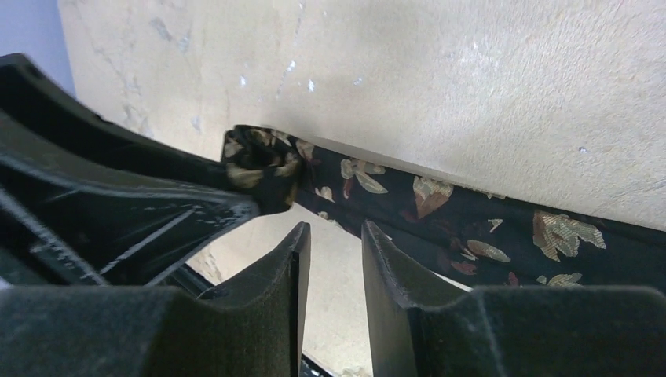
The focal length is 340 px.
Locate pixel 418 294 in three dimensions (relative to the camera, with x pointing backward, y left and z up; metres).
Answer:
(-0.073, -0.017, -0.021)

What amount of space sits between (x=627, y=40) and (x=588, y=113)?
0.027 metres

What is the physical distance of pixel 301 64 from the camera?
0.221m

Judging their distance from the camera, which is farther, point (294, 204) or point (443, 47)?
point (294, 204)

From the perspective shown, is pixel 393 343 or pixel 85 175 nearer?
pixel 393 343

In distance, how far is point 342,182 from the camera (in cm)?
20.5

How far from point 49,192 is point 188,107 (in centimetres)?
20.9

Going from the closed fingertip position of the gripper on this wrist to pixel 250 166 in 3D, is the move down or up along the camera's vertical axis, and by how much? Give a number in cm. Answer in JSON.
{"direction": "up", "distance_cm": 3.2}

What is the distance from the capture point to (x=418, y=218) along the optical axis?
179 millimetres

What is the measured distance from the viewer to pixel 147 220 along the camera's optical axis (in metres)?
0.158

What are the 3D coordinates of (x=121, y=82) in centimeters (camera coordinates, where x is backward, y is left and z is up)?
(-40.0, 25.9, 13.2)

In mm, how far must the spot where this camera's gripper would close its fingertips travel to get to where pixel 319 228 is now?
102

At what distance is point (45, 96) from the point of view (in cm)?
15.1

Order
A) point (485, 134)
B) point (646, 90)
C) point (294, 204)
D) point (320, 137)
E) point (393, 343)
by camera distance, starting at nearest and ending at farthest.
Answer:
point (393, 343)
point (646, 90)
point (485, 134)
point (320, 137)
point (294, 204)

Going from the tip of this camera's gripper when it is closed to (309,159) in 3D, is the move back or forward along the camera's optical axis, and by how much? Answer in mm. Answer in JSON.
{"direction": "forward", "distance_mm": 71}

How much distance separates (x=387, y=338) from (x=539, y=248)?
108mm

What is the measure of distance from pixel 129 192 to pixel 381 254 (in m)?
0.110

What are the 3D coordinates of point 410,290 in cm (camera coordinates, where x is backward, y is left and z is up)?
(-7.5, -1.6, -2.1)

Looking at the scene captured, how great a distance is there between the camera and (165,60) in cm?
32.5

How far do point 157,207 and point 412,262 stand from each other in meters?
0.122

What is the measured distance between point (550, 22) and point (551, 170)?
60 millimetres

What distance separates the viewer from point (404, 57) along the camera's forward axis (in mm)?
177

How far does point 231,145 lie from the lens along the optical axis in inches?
8.64

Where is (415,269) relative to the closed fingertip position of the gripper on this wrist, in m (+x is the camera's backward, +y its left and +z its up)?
(0.057, -0.022, -0.005)

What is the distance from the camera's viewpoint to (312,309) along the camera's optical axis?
0.281 m

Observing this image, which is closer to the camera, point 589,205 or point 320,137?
point 589,205

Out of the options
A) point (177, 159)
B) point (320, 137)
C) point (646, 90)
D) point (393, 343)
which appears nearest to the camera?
point (393, 343)
